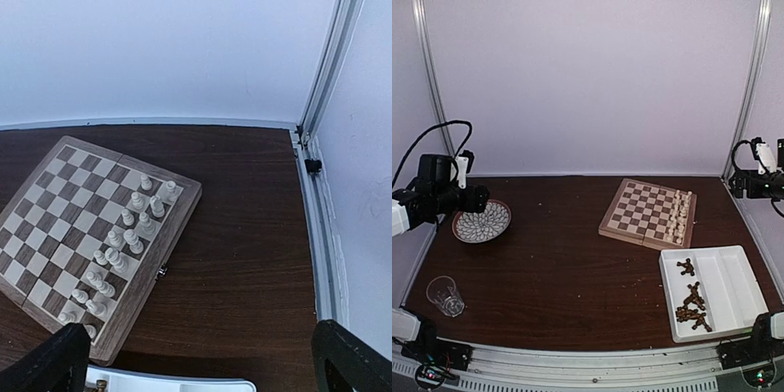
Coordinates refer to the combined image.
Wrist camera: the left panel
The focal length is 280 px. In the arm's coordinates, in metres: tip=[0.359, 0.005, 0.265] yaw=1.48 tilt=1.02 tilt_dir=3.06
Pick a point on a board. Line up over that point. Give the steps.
Board: pixel (55, 220)
Going straight down, the gripper lands at: (202, 356)
Gap right in the image ≈ -0.219 m
Gap up in the image ≈ 0.177 m
Image right, in the arm's axes = (cos(yaw), sin(yaw)) = (cos(1.48), sin(1.48)) = (0.091, 0.996)
Image up, in the arm's axes = (-sin(yaw), cos(yaw)) = (-0.996, 0.091)
Move = gap right * image right + gap up * image up = -0.219 * (0.091, 0.996) + 0.177 * (-0.996, 0.091) = (-0.196, -0.202) m
New position = tip + move = (0.359, 0.005) + (-0.196, -0.202) = (0.163, -0.197) m
Length of the move = sqrt((-0.196)^2 + (-0.202)^2) = 0.281 m
Lined up before the move (within 0.02 m)? 0.281 >= 0.02, so no
